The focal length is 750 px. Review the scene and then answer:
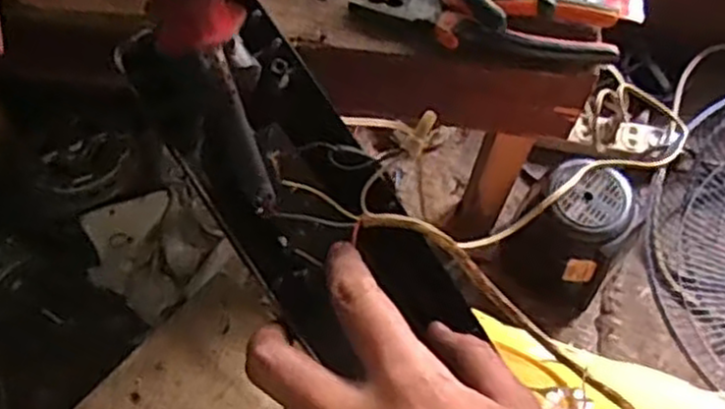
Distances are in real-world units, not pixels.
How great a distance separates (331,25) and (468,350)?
12.51 inches

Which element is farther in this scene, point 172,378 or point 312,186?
point 172,378

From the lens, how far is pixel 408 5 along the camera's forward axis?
0.543 metres

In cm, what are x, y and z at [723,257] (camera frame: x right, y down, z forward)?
(39.1, 5.7, 81.0)

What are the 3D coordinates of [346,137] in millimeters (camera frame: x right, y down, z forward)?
(-7, -30, 336)

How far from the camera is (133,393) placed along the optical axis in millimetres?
583

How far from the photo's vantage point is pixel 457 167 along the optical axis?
877 mm

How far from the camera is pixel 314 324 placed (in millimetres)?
316

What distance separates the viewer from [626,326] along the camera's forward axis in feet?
2.599

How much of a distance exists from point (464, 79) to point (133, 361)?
341mm

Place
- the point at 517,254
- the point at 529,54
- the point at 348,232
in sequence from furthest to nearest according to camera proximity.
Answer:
1. the point at 517,254
2. the point at 529,54
3. the point at 348,232

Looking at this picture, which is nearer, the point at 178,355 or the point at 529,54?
the point at 529,54

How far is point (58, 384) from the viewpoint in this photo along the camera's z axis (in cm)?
74.4

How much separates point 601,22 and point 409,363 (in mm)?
382

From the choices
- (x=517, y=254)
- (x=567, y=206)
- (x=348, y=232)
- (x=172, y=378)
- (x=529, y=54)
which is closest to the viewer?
(x=348, y=232)

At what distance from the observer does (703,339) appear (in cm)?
74.4

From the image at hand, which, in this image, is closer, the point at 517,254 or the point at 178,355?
the point at 178,355

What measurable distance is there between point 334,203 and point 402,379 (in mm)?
97

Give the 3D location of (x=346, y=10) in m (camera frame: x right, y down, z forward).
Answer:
(-0.012, -0.143, 0.550)

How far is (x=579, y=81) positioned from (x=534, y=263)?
29.3cm

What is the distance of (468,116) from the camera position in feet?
2.006

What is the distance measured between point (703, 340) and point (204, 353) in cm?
48.6

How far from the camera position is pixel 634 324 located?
31.17 inches
